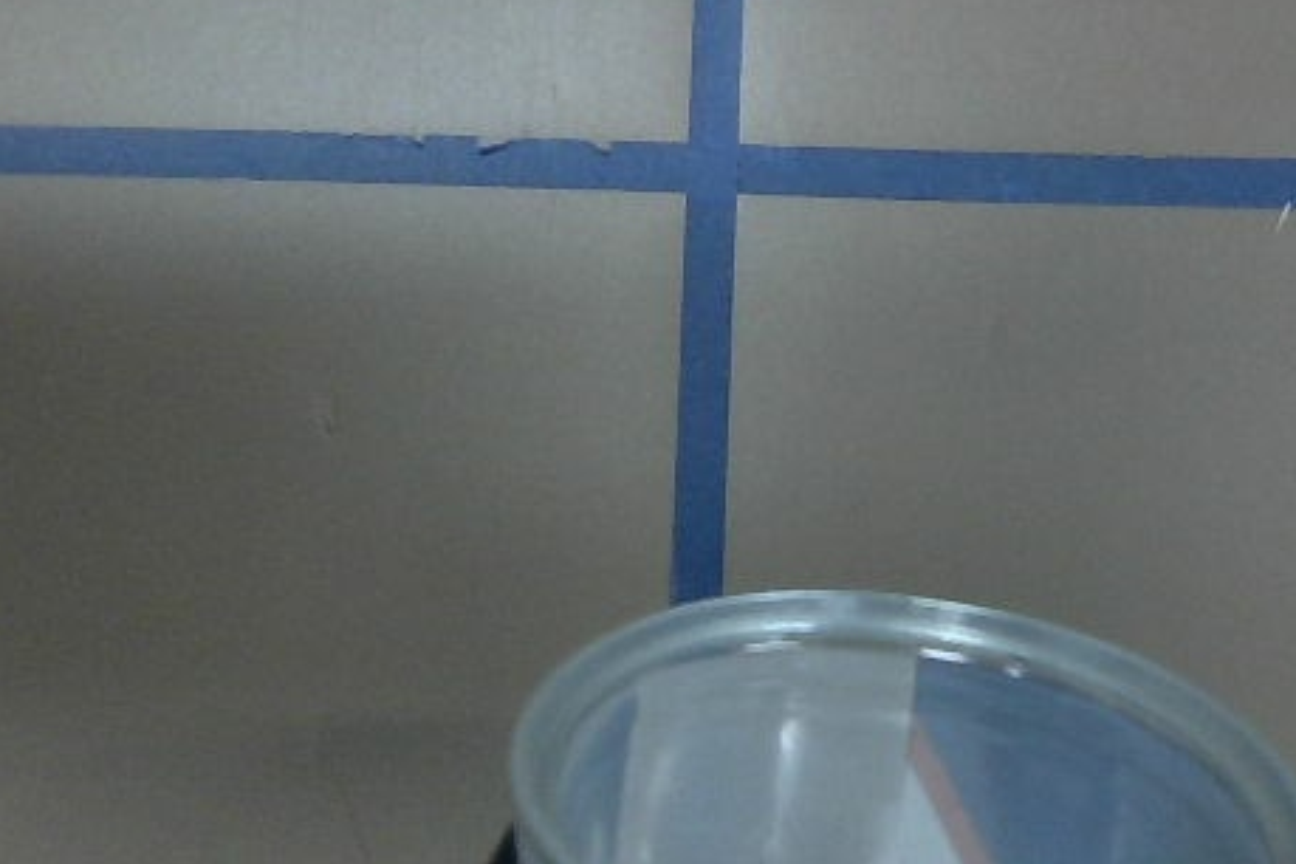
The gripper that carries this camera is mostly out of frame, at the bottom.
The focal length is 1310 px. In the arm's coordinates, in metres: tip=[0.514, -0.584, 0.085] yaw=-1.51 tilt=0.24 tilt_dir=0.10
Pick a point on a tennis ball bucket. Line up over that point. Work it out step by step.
Tennis ball bucket: at (828, 820)
Going straight down, the gripper lands at: (874, 796)
Gap right in the picture ≈ -0.006 m
Gap up in the picture ≈ -0.003 m
Picture right, in the arm's axes = (cos(yaw), sin(yaw)) = (cos(-1.51), sin(-1.51)) = (0.061, -0.998)
Picture up, in the arm's axes = (-sin(yaw), cos(yaw)) = (0.998, 0.061)
Move = gap right × picture right + gap up × picture up = -0.006 × (0.061, -0.998) + (-0.003) × (0.998, 0.061) = (-0.003, 0.006) m
Target = tip + move = (0.514, -0.584) + (-0.003, 0.006) = (0.511, -0.578) m
Length of the move = √((-0.003)² + 0.006²) = 0.007 m
Already lined up (within 0.02 m)? 0.007 < 0.02, so yes
